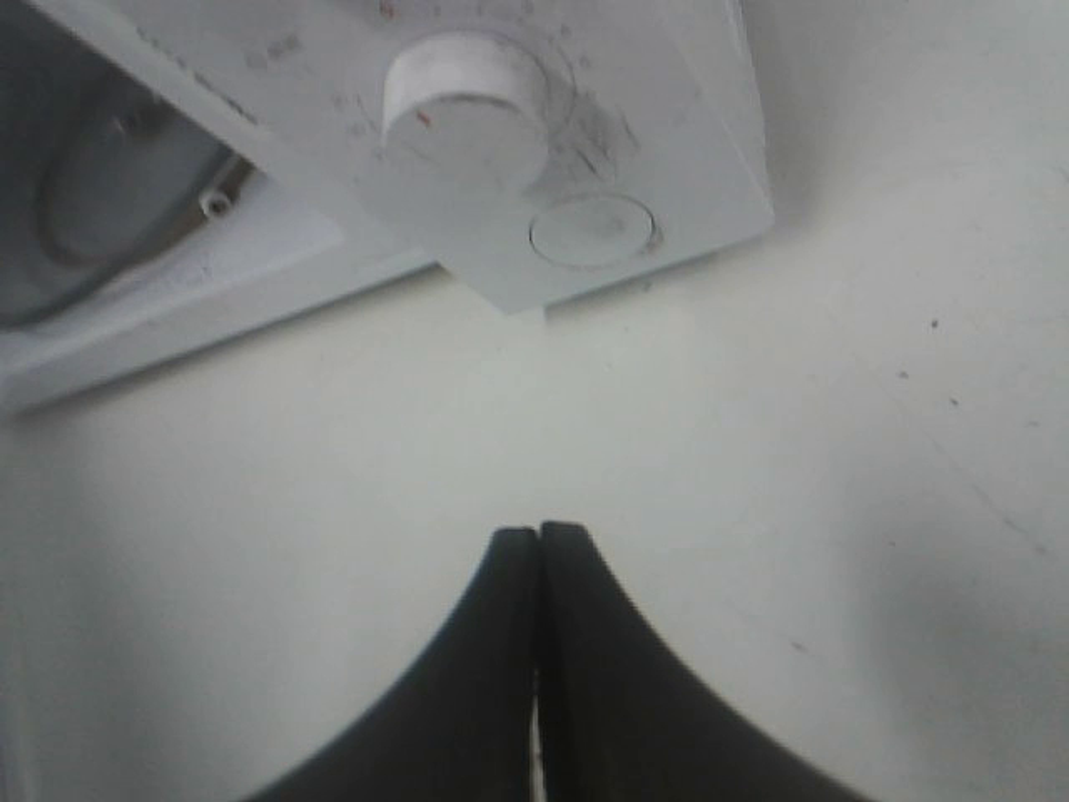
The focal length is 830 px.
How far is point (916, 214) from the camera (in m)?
0.242
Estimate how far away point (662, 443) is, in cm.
25.2
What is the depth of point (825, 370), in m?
0.236
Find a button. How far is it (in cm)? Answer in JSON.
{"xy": [587, 229], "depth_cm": 23.7}
